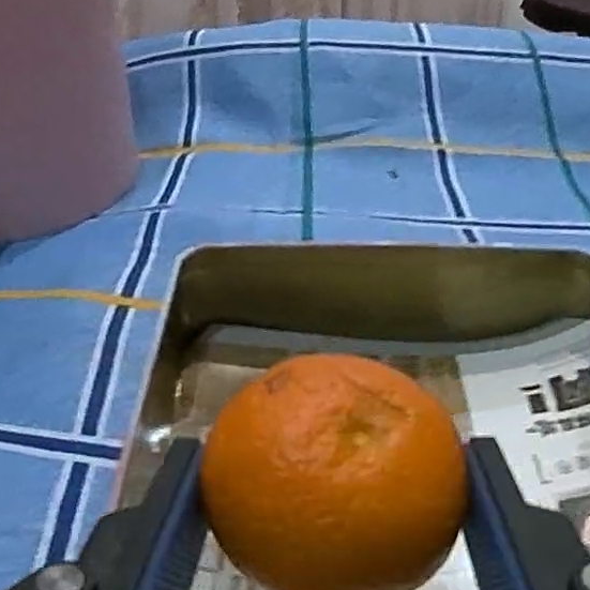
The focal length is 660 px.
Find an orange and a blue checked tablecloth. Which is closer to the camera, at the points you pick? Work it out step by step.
Orange: pixel (334, 480), depth ≈ 9.5 cm
Blue checked tablecloth: pixel (352, 115), depth ≈ 39.9 cm
Depths: 9.5 < 39.9
Closer: orange
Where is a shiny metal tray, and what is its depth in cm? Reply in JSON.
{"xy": [383, 262], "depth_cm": 22.4}
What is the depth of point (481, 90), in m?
0.404
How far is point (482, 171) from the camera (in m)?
0.374
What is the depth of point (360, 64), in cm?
40.7
